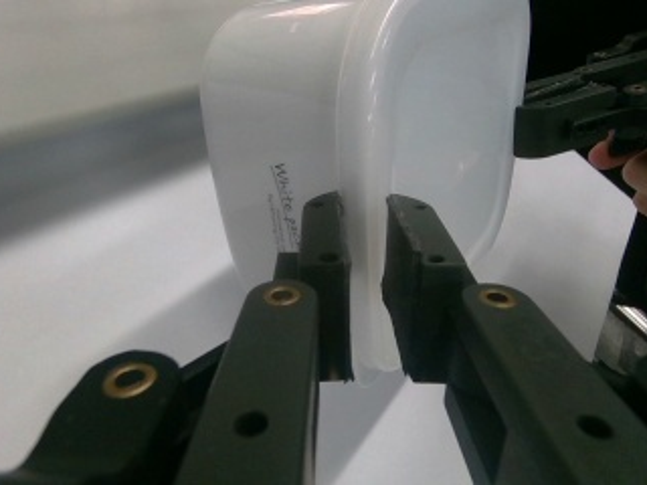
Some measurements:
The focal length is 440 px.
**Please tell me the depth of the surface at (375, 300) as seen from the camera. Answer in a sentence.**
Relative to the camera, the surface at (375, 300) sits at a depth of 129 millimetres.

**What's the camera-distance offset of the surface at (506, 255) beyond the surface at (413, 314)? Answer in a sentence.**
The distance from the camera to the surface at (506, 255) exceeds that to the surface at (413, 314) by 244 millimetres.

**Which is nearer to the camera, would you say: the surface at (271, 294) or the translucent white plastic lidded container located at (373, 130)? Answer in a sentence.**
Of the surface at (271, 294) and the translucent white plastic lidded container located at (373, 130), the one in front from the camera's view is the surface at (271, 294).

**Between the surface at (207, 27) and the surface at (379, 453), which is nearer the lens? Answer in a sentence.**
Looking at the surface at (379, 453) and the surface at (207, 27), what sits nearer the lens is the surface at (379, 453).

